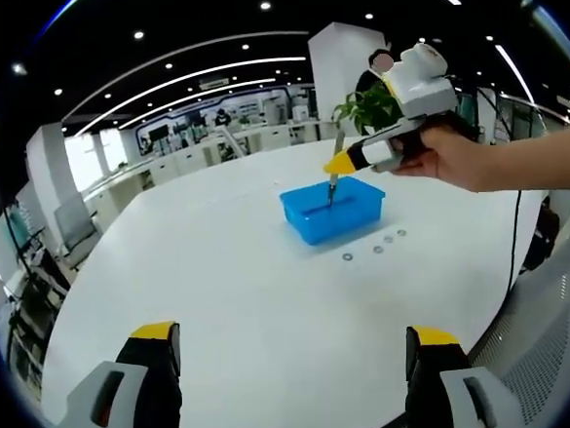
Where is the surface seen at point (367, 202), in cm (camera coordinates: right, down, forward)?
(14.2, -2.1, 33.4)

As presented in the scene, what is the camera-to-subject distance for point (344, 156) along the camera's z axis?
0.223 meters

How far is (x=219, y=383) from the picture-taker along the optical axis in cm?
15.0

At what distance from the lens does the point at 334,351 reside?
170 mm

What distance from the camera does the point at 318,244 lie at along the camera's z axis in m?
0.330

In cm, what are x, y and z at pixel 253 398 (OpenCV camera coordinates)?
(-3.2, 17.3, 13.5)

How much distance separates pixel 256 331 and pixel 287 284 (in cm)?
8.1

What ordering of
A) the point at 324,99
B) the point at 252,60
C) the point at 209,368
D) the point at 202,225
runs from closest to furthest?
the point at 209,368 < the point at 202,225 < the point at 324,99 < the point at 252,60

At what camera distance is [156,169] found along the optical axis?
7.456 ft

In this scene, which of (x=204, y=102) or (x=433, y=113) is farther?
(x=204, y=102)

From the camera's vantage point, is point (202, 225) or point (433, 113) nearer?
point (433, 113)

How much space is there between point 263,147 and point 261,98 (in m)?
2.583

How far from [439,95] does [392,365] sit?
0.263 m

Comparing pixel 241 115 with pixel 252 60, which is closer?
pixel 252 60

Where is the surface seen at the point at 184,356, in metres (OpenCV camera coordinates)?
(-0.122, 0.165, 0.179)

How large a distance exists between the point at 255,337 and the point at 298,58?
525.0 cm

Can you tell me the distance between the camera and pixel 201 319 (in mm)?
229

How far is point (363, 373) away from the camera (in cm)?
14.0

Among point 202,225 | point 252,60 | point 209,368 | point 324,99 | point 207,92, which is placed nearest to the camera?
point 209,368

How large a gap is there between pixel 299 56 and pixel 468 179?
5101 millimetres

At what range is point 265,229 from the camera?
0.396 meters

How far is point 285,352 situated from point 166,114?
564.5cm

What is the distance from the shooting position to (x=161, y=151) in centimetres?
425.6
